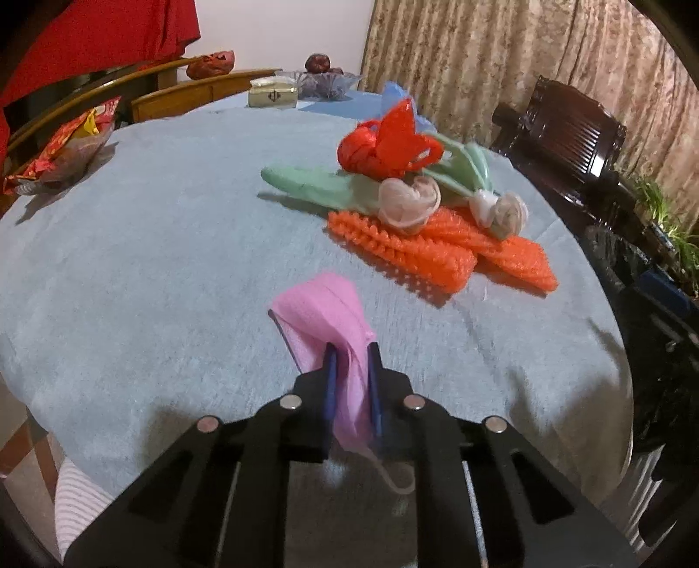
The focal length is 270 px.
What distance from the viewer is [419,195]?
0.165m

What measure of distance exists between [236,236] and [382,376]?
0.157 meters

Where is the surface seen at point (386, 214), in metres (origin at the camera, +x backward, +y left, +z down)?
(-0.176, -0.023, -0.049)

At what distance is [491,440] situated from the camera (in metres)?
0.057

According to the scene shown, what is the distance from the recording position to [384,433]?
0.068 m

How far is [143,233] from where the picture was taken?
0.603ft

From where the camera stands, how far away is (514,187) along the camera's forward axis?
0.335 meters

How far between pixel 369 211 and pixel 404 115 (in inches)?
2.96

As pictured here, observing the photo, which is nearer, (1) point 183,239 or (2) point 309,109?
(1) point 183,239

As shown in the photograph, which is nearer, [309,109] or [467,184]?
[467,184]

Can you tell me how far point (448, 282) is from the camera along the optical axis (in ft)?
0.528

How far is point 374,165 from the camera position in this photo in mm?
185

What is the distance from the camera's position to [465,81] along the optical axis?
1521mm

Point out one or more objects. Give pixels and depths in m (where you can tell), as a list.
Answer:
- blue tablecloth (131, 262): 0.159 m
- red bag (385, 144): 0.168 m
- tissue box (273, 94): 0.489 m
- glass fruit bowl (323, 81)
- pink plastic bag (323, 310): 0.124 m

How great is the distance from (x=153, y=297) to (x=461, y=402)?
0.198m

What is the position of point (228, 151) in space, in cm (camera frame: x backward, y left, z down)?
(-31.0, 17.1, -18.7)

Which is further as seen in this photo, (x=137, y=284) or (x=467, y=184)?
(x=467, y=184)

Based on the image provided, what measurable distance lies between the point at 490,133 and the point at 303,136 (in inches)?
78.71
